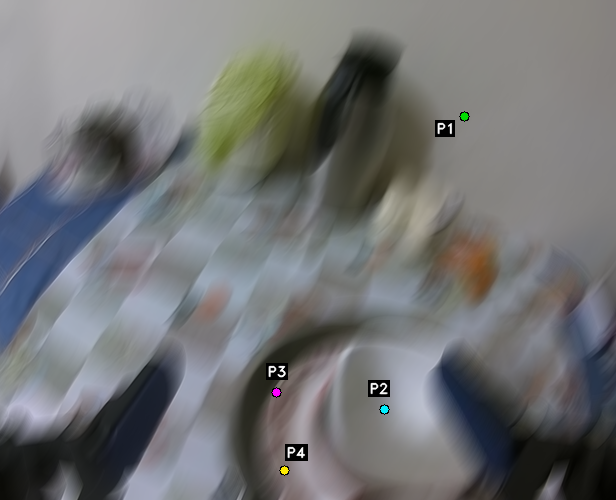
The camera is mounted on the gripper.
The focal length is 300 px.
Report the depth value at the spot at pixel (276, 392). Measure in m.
Close to 0.212 m.
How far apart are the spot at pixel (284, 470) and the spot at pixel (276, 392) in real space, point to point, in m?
I get 0.063 m.
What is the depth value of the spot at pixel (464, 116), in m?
About 0.447 m from the camera.
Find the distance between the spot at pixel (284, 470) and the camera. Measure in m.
About 0.177 m from the camera.
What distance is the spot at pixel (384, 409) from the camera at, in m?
Around 0.195 m.
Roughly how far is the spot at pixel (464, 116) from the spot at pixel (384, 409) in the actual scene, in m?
About 0.486 m apart.
